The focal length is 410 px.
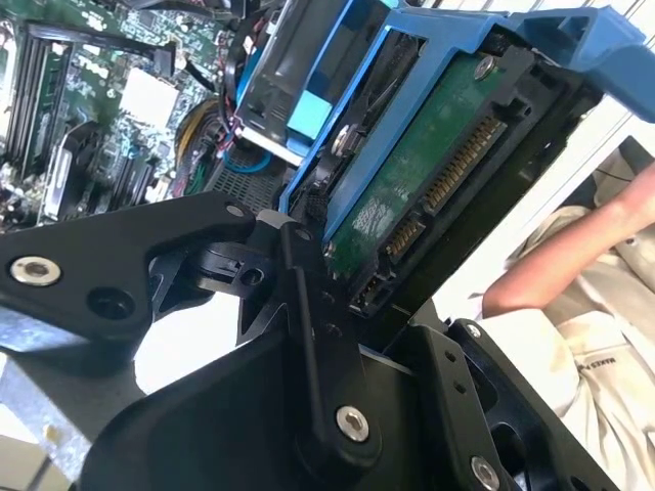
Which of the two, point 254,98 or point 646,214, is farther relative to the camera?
point 646,214

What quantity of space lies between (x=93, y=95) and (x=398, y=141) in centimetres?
37.8

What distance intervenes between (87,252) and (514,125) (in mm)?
86

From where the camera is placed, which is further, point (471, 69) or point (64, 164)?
point (64, 164)

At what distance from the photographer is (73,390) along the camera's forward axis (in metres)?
0.060

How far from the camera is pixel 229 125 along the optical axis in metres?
0.324

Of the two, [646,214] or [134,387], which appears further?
[646,214]

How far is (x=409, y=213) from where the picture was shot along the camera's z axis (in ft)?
0.332

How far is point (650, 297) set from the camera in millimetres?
629

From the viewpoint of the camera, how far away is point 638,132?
536mm

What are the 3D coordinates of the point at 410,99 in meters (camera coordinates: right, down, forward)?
(0.025, -0.042, 0.117)

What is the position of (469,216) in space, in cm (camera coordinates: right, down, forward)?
(3.2, -0.6, 9.1)

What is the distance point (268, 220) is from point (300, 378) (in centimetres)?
6.0

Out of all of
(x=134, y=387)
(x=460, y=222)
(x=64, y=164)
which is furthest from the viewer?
(x=64, y=164)

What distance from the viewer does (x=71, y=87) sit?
0.380 m

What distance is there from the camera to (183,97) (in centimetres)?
38.7

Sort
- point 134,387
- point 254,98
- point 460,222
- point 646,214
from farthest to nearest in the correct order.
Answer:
point 646,214 → point 254,98 → point 460,222 → point 134,387

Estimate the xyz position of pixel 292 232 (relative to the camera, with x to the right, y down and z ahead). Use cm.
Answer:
(-0.9, -0.3, 11.2)

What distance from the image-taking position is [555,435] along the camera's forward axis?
9.0 centimetres

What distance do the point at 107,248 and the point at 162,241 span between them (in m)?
0.011

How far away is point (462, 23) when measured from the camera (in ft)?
0.351

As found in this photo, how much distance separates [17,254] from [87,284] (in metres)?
0.011

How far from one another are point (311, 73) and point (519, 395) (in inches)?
9.01
